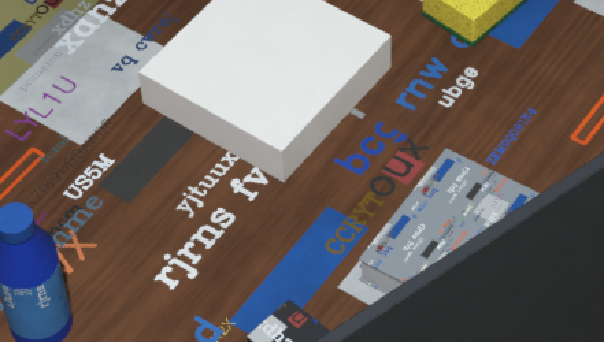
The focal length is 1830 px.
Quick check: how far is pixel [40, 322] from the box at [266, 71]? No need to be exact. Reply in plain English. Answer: The distance from pixel [40, 322] to the box at [266, 71] is 0.3 m.
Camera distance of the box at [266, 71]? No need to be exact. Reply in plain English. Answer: From the viewpoint of this photo, the box at [266, 71] is 1.6 m away.
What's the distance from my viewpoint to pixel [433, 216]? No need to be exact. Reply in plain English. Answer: The z-distance from the camera to pixel [433, 216] is 1.5 m.
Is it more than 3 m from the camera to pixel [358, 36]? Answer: No.
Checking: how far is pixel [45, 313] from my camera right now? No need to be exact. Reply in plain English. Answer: Pixel [45, 313] is at a depth of 1.5 m.
